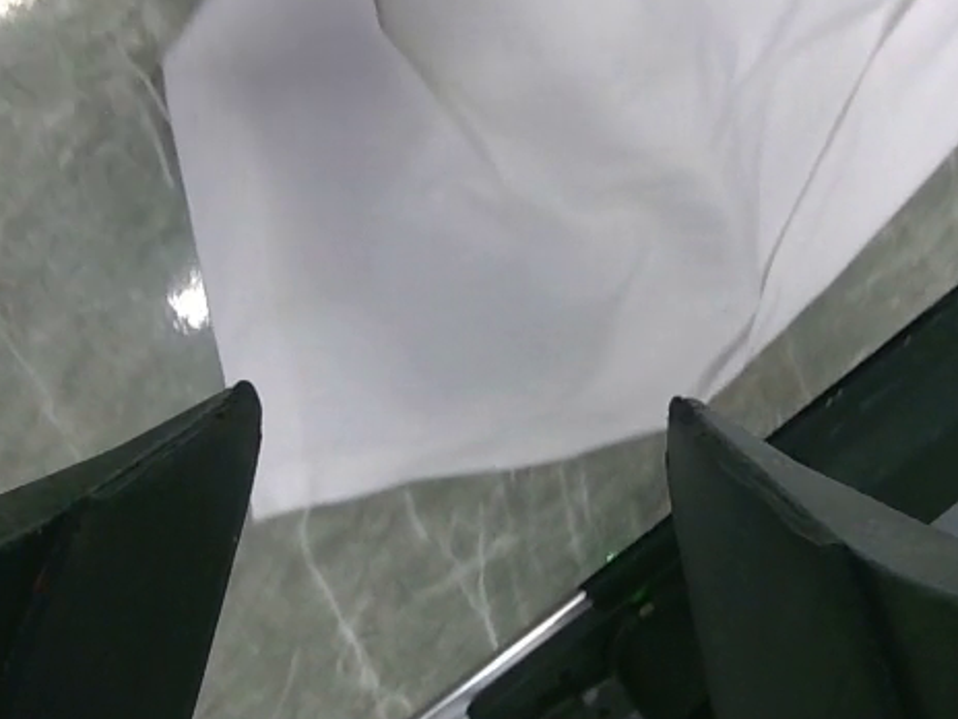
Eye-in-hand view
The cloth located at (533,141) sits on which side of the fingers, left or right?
right
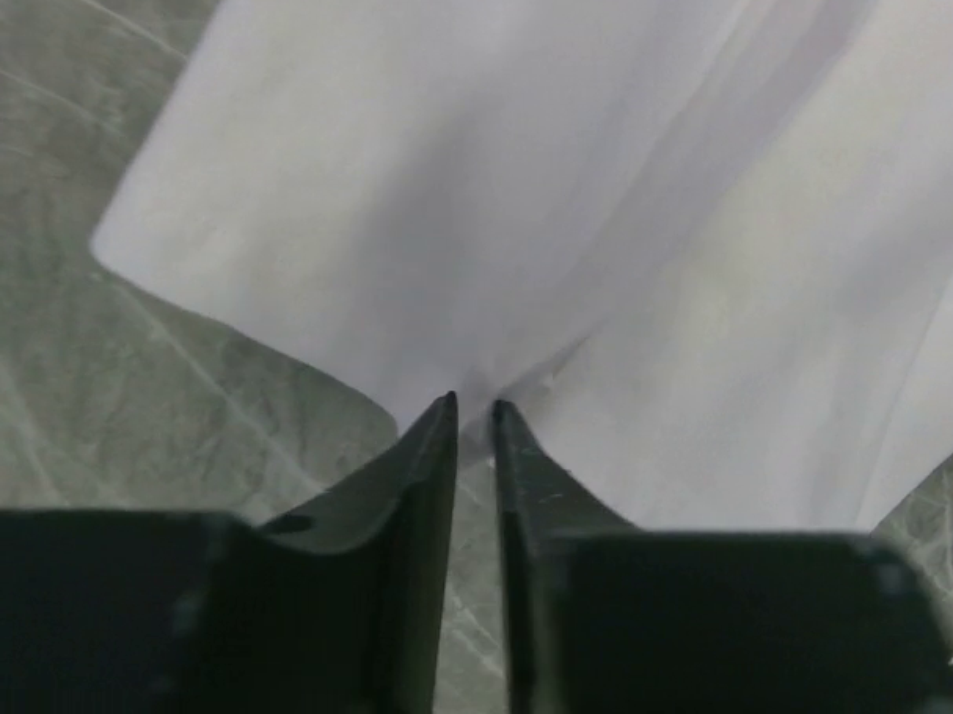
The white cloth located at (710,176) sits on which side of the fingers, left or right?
right
